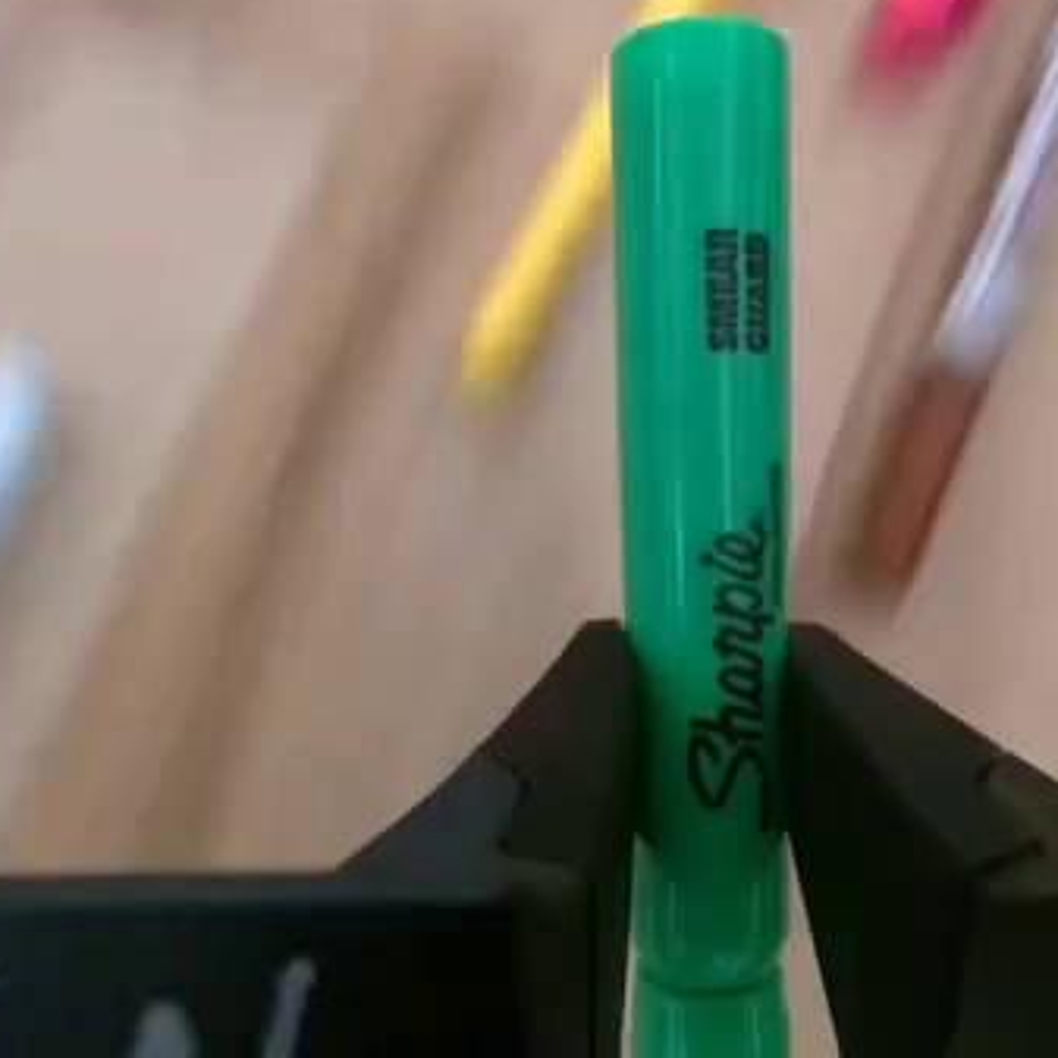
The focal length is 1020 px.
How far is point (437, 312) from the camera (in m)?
0.163
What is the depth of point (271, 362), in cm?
15.5
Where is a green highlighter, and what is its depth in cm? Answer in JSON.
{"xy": [698, 67], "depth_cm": 9.3}
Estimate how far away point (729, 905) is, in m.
0.095
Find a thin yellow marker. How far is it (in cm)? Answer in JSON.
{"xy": [519, 274], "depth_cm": 16.2}
